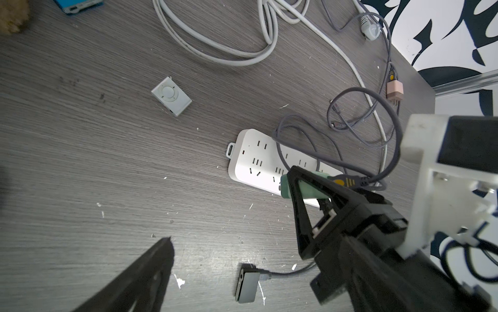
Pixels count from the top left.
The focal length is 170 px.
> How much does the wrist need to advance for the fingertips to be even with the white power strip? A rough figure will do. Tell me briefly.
150 millimetres in the pointing direction.
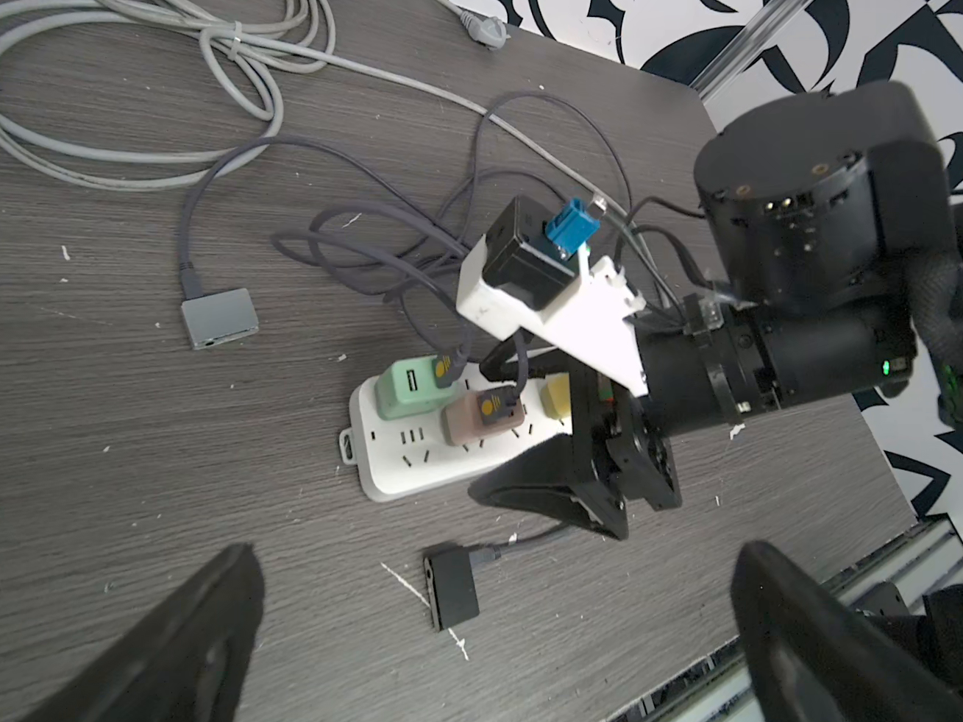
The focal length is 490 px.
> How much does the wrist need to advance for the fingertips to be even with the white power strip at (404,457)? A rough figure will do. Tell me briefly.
174 millimetres in the pointing direction.
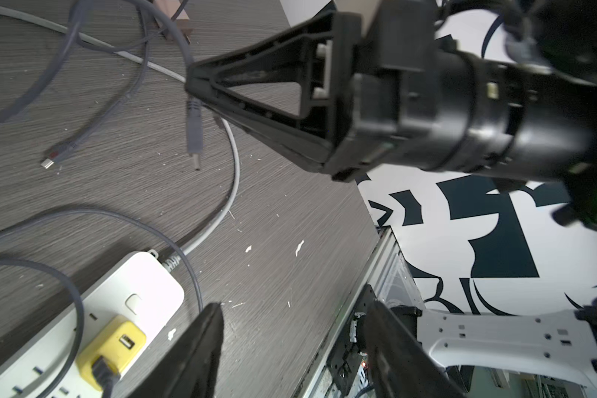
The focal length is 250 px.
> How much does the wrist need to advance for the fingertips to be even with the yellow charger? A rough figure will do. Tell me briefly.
54 millimetres in the pointing direction.
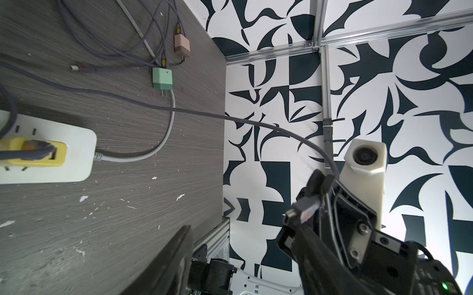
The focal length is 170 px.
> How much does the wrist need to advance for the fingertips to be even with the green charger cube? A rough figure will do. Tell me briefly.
351 millimetres in the pointing direction.
